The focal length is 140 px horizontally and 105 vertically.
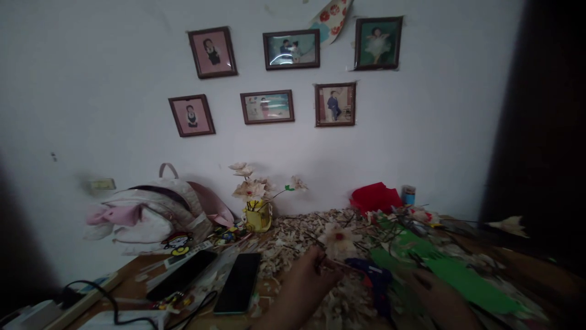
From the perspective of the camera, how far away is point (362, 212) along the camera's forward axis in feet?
1.75

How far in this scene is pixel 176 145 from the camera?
0.62m

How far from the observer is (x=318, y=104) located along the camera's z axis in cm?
55.5

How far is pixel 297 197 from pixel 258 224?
0.707 feet

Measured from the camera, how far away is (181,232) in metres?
0.45

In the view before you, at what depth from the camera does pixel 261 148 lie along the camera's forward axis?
2.011 feet

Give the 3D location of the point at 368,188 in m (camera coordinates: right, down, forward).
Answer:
(0.331, 0.144, 0.624)

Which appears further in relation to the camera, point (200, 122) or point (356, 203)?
point (200, 122)

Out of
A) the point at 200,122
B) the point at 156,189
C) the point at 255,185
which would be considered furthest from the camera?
the point at 200,122

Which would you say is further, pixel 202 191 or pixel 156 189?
pixel 202 191

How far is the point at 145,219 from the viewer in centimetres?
39.3

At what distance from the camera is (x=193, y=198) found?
0.53m

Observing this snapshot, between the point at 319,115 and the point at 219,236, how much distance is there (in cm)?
72.6

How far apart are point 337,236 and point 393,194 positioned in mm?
529

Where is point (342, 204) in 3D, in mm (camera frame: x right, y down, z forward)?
(225, 252, 652)

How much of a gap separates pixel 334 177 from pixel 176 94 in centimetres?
79.1

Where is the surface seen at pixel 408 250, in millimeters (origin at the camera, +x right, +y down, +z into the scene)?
(346, 344, 427)

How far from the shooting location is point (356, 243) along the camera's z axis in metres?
0.47

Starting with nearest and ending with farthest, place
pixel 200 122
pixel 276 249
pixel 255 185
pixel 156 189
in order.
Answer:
pixel 255 185, pixel 276 249, pixel 156 189, pixel 200 122

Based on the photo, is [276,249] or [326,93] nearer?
[276,249]

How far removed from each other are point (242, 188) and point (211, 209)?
0.44 meters

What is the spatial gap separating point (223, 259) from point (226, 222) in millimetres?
204

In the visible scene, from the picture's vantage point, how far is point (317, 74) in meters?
0.54
